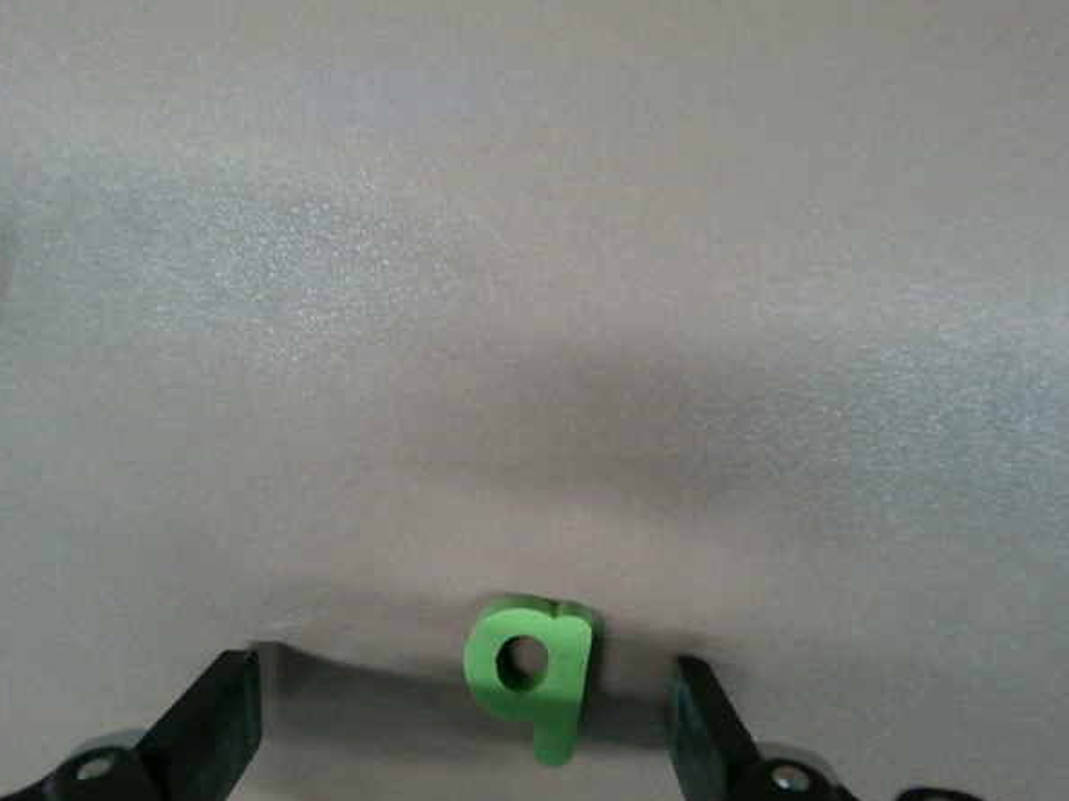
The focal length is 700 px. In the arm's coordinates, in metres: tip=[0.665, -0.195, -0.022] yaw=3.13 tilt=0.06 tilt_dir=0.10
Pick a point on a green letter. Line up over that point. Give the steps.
Green letter: at (543, 698)
Where the gripper would land: (466, 690)
Gap right in the image ≈ 0.019 m
Gap up in the image ≈ 0.010 m
Image right, in the arm's axes = (cos(yaw), sin(yaw)) = (cos(3.13), sin(3.13)) = (-1.000, 0.012)
Image up, in the arm's axes = (-sin(yaw), cos(yaw)) = (-0.012, -1.000)
Move = gap right × image right + gap up × image up = 0.019 × (-1.000, 0.012) + 0.010 × (-0.012, -1.000) = (-0.019, -0.010) m
Goal = tip + move = (0.665, -0.195) + (-0.019, -0.010) = (0.646, -0.205) m
Distance to move = √((-0.019)² + (-0.010)²) = 0.021 m
Lined up before the move (within 0.02 m)? 0.021 ≥ 0.02, so no
